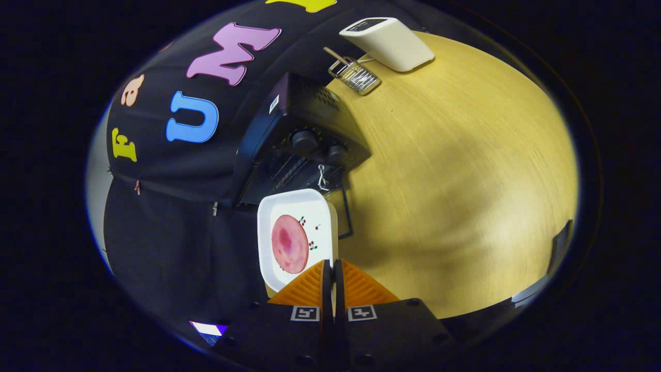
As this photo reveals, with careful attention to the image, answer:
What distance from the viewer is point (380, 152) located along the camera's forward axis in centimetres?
31.3

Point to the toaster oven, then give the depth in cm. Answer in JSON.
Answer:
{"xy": [294, 139], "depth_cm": 22.2}

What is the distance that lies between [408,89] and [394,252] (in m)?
0.376

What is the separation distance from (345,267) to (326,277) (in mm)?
22

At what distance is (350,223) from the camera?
33.2 cm

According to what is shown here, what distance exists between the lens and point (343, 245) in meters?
0.347

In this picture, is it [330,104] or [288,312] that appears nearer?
[288,312]

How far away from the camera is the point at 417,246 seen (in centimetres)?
23.1

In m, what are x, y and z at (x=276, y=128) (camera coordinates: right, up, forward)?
(-0.081, 0.102, 0.208)

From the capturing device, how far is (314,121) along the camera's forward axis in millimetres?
219

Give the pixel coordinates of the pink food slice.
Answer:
(289, 244)

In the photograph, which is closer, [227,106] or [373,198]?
[373,198]

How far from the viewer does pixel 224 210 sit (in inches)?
39.65

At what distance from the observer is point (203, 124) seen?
57.6 cm

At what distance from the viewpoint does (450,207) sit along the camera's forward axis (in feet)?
0.669

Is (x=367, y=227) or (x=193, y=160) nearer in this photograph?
(x=367, y=227)

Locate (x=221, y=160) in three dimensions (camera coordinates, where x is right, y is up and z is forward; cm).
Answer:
(-66.9, 21.8, 82.0)

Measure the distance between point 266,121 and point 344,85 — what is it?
0.362 metres

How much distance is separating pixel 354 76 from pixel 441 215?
0.406 m
